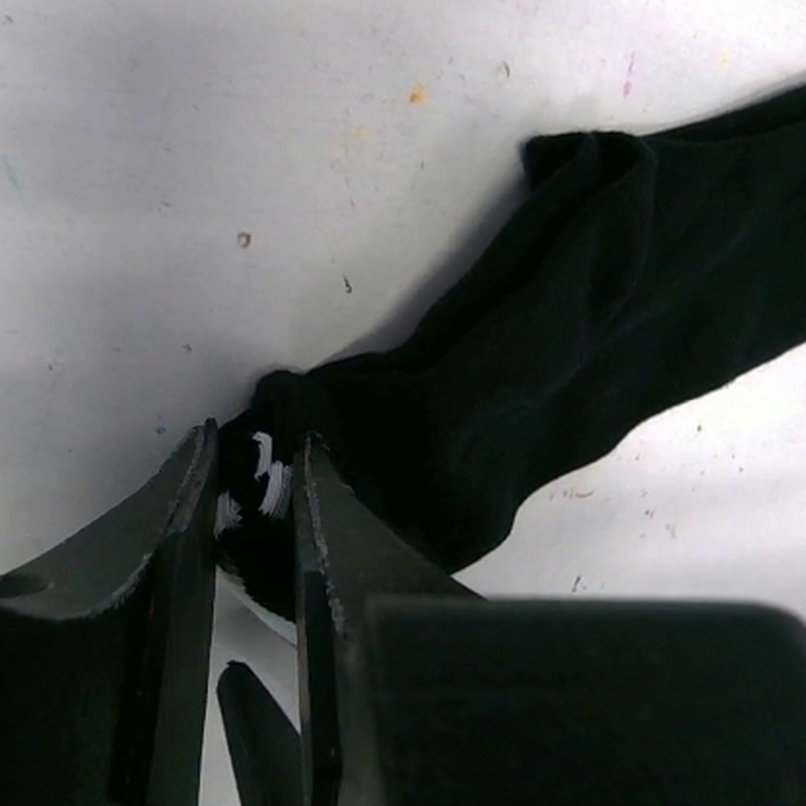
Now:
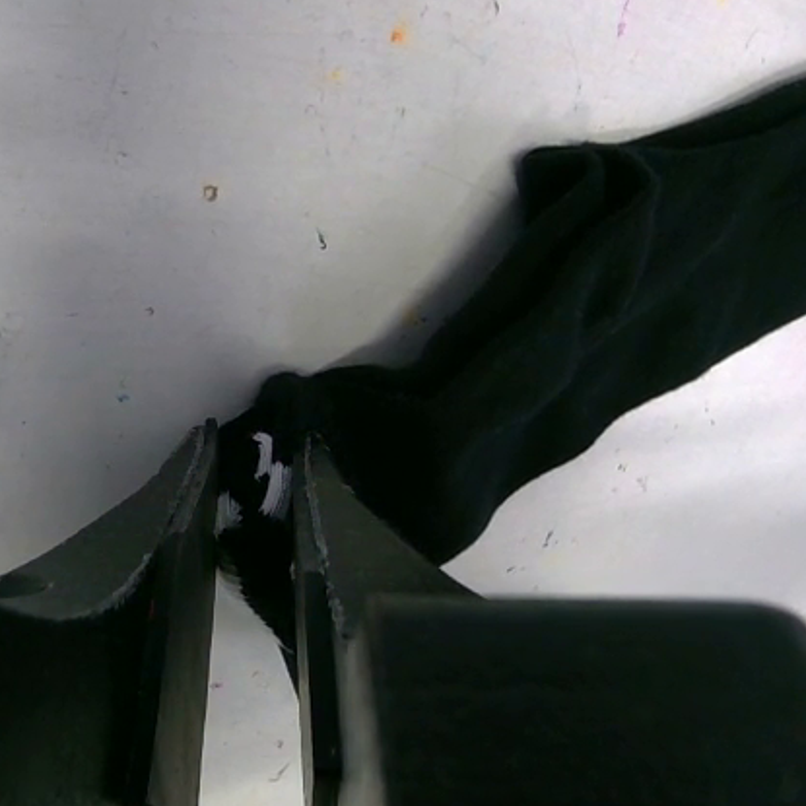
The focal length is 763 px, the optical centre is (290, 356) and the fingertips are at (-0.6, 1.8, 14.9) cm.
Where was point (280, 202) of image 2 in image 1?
[309, 249]
